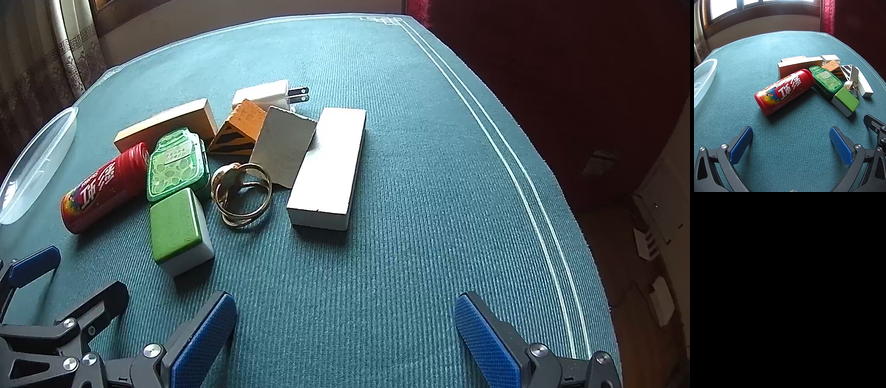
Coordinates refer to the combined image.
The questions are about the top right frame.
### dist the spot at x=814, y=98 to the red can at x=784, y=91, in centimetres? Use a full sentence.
The actual distance between the spot at x=814, y=98 and the red can at x=784, y=91 is close to 5.4 centimetres.

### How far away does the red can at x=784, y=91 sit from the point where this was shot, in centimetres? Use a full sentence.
The distance from the camera to the red can at x=784, y=91 is 11.9 centimetres.

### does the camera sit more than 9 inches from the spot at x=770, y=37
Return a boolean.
True

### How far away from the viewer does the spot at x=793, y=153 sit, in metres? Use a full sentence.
From where the picture was taken, the spot at x=793, y=153 is about 0.092 metres away.

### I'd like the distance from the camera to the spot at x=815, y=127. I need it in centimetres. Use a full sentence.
Measured from the camera, the spot at x=815, y=127 is 11.3 centimetres away.

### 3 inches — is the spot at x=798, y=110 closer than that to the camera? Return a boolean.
False

